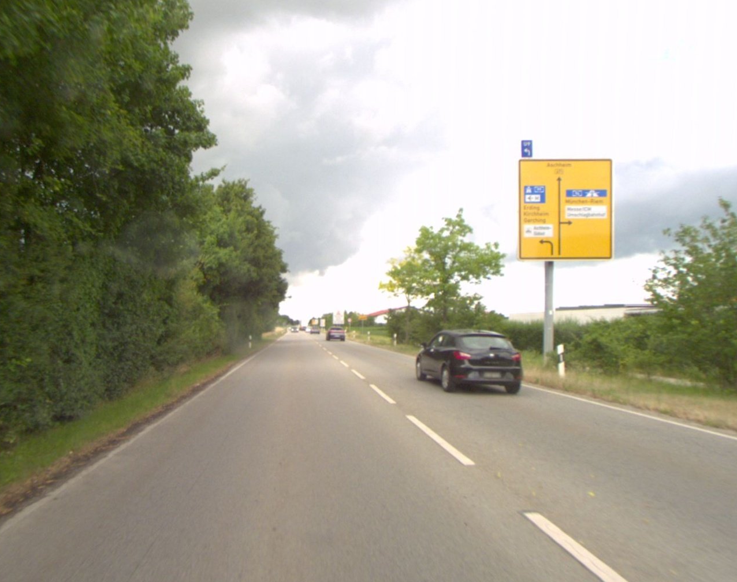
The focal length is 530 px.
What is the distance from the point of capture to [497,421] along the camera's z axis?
8.91 m

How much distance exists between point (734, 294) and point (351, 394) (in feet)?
25.8

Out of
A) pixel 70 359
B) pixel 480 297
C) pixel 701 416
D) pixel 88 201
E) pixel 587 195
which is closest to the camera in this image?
pixel 70 359

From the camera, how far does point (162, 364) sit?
524 inches

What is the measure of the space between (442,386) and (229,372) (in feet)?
27.2

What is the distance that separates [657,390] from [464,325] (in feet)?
41.6

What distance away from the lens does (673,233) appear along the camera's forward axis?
11.7 metres

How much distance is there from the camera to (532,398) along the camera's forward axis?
11.1 m

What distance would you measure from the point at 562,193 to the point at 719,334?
9.06 metres

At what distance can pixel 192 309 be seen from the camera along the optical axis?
17.7 m

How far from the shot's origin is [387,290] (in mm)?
38250

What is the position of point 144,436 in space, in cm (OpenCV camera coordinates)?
(-355, 227, 768)

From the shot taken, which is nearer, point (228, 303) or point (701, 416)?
point (701, 416)

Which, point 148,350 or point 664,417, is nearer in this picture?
point 664,417

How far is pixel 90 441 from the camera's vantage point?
6.92 meters

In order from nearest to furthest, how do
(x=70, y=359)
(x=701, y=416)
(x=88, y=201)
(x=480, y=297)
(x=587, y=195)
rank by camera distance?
1. (x=70, y=359)
2. (x=88, y=201)
3. (x=701, y=416)
4. (x=587, y=195)
5. (x=480, y=297)

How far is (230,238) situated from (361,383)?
10974 mm

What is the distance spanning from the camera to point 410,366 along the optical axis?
2031 centimetres

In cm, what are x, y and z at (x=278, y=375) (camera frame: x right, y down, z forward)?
(-309, 279, 1689)

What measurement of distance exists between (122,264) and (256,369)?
31.4 ft

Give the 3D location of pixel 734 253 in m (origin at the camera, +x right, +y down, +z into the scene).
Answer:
(6.62, -0.63, 10.80)

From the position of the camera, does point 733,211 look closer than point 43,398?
No

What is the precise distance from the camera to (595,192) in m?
19.8
